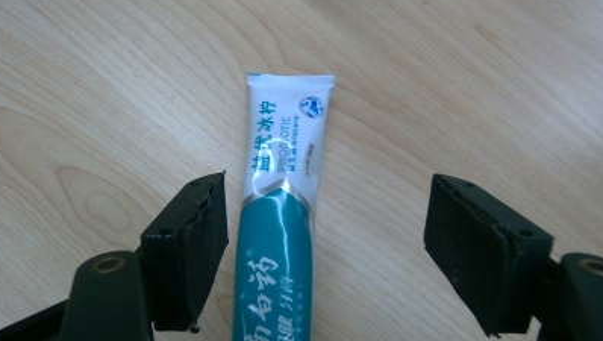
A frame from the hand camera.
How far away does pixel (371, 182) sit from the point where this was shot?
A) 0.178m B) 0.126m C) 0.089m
A
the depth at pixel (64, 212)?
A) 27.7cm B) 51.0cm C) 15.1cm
C
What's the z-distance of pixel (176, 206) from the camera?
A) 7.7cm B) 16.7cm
A
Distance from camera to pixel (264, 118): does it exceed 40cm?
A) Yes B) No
B
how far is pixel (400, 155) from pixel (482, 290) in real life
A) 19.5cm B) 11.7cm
B
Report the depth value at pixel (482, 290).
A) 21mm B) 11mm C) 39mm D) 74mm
D
